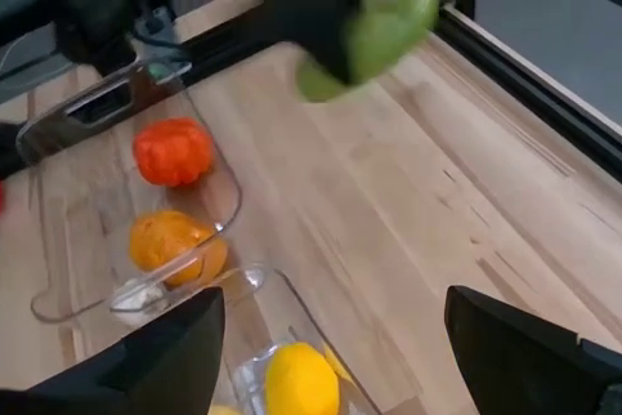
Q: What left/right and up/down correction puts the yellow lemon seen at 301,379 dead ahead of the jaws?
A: Lining the jaws up with the yellow lemon seen at 301,379 requires a translation of 1.1cm to the left and 13.4cm down.
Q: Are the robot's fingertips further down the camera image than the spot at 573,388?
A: No.
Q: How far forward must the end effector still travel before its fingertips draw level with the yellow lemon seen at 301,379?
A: The axial distance from the jaws to the yellow lemon seen at 301,379 is 13.2cm.
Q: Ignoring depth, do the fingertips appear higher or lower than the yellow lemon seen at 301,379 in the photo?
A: In the photo, the fingertips appear higher than the yellow lemon seen at 301,379.
